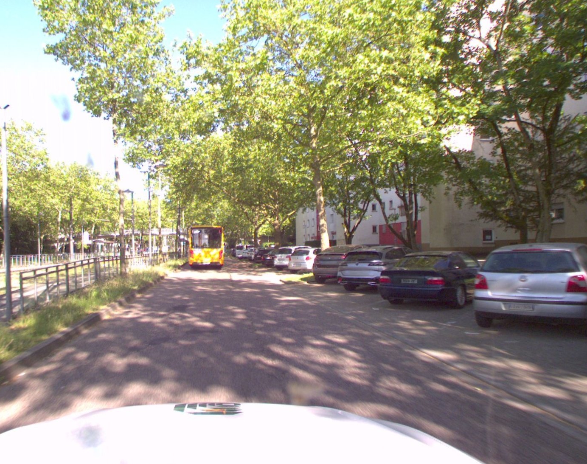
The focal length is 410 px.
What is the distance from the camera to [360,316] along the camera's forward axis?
9.29 m

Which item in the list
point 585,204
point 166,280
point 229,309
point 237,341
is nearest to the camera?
point 237,341

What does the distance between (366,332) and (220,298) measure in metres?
5.72

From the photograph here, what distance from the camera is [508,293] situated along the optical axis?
775 cm

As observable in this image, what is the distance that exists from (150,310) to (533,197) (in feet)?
86.0

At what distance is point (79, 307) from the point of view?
8.40 m

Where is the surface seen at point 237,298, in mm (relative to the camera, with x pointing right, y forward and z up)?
(-1780, 12289, -1987)

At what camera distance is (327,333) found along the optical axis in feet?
24.6

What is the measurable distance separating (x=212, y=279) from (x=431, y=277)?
39.6 ft

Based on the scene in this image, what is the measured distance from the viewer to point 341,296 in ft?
42.1

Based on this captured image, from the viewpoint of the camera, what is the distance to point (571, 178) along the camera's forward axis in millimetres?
30180

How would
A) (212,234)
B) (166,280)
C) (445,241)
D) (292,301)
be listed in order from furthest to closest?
(445,241)
(212,234)
(166,280)
(292,301)

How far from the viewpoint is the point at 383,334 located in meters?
7.59

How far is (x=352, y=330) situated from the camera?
7750 mm

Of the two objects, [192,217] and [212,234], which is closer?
[212,234]

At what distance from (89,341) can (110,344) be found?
17.9 inches

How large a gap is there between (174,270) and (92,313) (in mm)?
18716

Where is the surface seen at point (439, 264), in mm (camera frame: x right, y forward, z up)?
(3185, 10501, -758)

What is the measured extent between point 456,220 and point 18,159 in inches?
1326

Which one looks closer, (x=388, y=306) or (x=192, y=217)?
(x=388, y=306)

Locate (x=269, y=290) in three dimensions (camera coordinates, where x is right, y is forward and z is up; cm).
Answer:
(-101, 1490, -207)

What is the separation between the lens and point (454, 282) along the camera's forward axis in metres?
10.4

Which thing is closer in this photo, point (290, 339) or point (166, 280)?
point (290, 339)
